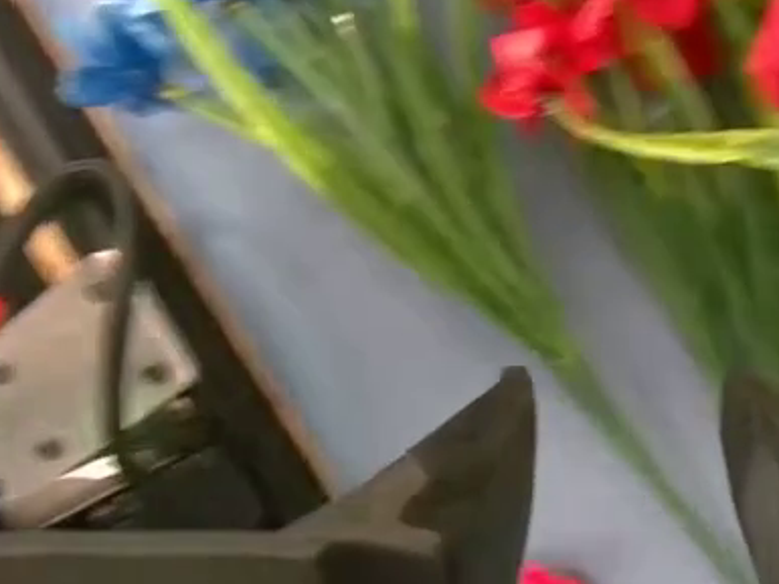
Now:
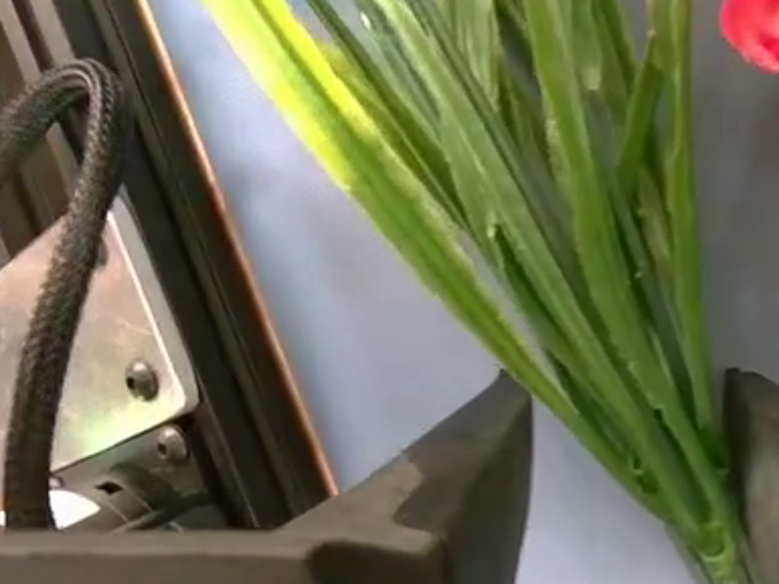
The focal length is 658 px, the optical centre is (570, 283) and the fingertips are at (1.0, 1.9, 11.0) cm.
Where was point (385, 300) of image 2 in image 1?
[322, 287]
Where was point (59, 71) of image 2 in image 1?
[69, 168]
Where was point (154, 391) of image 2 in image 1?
[160, 375]
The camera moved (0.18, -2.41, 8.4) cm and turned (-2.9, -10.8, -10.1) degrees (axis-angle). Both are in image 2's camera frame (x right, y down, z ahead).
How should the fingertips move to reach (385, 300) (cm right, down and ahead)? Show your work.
In image 1: (322, 287)
Lens distortion: small
Corrected for the turn = (322, 287) rotated by (2.9, 10.8, 10.1) degrees = (461, 223)
Disparity in y = 223 - 300 = -77 px
Pixels from centre = 223 - 283 = -60 px
Depth = (focal length · move down - pixels from centre · move ahead) / disparity = (658 · (-2.41) - (-60) · 8.4) / (-77) = (-1585.78 - (-504)) / (-77) = -1081.78 / (-77) = 14.0 cm
Right of the camera = (x - centre x) · depth / focal length = (385 - 570) · 14.0 / 658 = -3.9 cm
Down from the camera = (y - centre y) · depth / focal length = (300 - 283) · 14.0 / 658 = 0.4 cm
Offset = (right, down, depth) - fingertips = (-3.9, 0.4, 14.0) - (1.0, 1.9, 11.0) = (-4.9, -1.5, 3.0) cm
Between the fingers? no
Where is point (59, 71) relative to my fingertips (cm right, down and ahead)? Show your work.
In image 1: (69, 168)
Lens distortion: small
Corrected for the turn = (69, 168) rotated by (2.9, 10.8, 10.1) degrees = (264, 80)
Disparity in x = 264 - 59 = 205 px
Pixels from centre = 264 - 570 = -306 px
Depth = (focal length · move right - pixels from centre · move ahead) / disparity = (658 · 0.18 - (-306) · 8.4) / 205 = (118.44 - (-2570.4)) / 205 = 2688.84 / 205 = 13.1 cm
Right of the camera = (x - centre x) · depth / focal length = (59 - 570) · 13.1 / 658 = -10.2 cm
Down from the camera = (y - centre y) · depth / focal length = (71 - 283) · 13.1 / 658 = -4.2 cm
Offset = (right, down, depth) - fingertips = (-10.2, -4.2, 13.1) - (1.0, 1.9, 11.0) = (-11.2, -6.1, 2.1) cm
Between the fingers? no
